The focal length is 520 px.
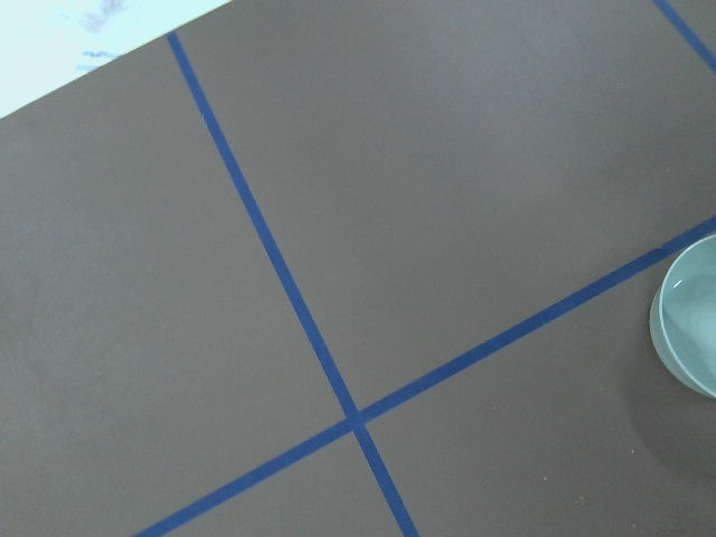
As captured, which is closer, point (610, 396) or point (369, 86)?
point (610, 396)

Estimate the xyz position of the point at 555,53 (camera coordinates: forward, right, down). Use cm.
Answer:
(45.5, 17.3, -19.1)

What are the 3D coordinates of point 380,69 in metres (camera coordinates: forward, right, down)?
(0.467, 0.021, -0.181)

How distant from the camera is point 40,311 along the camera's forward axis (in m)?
0.439

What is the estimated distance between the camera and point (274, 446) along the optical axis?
0.393 metres

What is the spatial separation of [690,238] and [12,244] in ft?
1.859

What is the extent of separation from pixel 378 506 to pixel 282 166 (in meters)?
0.284

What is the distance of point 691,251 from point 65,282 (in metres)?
0.501

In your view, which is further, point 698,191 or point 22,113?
point 22,113

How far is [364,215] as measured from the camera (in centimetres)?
43.4

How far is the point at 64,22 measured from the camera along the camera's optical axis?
22.48 inches

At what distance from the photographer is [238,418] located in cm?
40.0

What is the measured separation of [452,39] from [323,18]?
122 mm

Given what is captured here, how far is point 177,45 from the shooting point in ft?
1.624

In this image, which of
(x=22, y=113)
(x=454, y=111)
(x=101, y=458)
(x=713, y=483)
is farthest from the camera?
(x=22, y=113)

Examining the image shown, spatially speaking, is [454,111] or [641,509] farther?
[454,111]

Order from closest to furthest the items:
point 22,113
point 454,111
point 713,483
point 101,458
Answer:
point 713,483, point 101,458, point 454,111, point 22,113

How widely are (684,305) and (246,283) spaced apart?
339mm

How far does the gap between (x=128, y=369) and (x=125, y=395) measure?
2.0 centimetres

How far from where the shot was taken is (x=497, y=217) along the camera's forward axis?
1.384ft

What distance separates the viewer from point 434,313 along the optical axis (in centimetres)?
40.7

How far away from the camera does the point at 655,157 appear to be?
422 mm

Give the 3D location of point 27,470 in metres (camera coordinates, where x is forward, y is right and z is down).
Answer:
(0.406, -0.260, 0.157)
